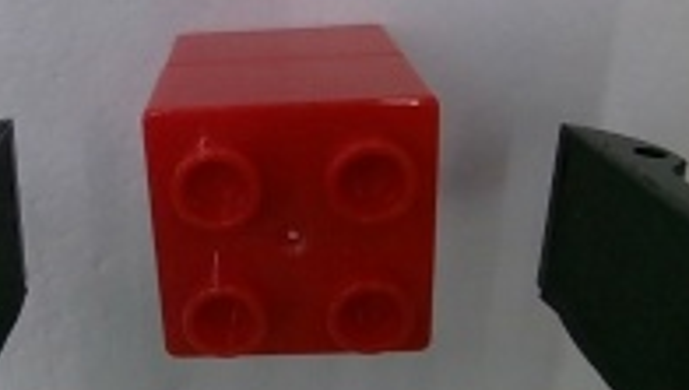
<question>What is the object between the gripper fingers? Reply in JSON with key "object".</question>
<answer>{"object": "toy building block"}</answer>
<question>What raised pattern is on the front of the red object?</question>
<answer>It has four round, hollow studs arranged in a two-by-two grid.</answer>
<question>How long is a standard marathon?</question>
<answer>About 42.2 kilometres</answer>
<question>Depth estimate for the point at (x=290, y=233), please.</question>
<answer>84 mm</answer>
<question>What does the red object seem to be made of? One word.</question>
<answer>Plastic</answer>
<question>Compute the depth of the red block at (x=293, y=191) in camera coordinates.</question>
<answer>81 mm</answer>
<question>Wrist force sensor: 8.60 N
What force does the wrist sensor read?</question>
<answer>8.60 N</answer>
